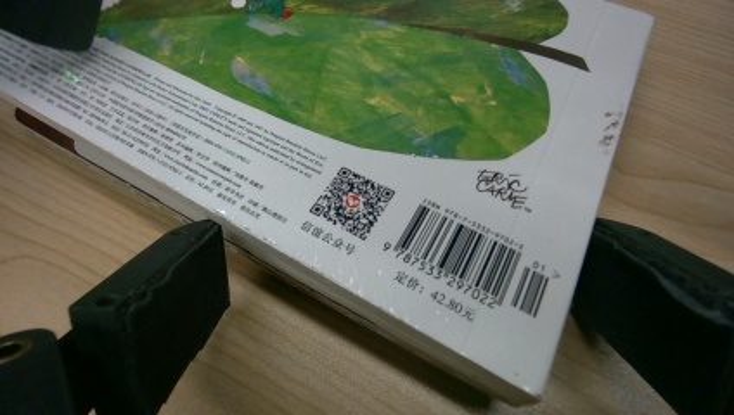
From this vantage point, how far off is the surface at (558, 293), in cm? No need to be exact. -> 7 centimetres
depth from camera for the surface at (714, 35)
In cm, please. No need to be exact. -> 14 centimetres
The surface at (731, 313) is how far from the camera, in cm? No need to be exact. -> 5 centimetres
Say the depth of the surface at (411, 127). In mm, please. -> 88 millimetres
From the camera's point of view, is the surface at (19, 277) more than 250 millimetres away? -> no
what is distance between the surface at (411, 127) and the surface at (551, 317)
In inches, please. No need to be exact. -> 2 inches
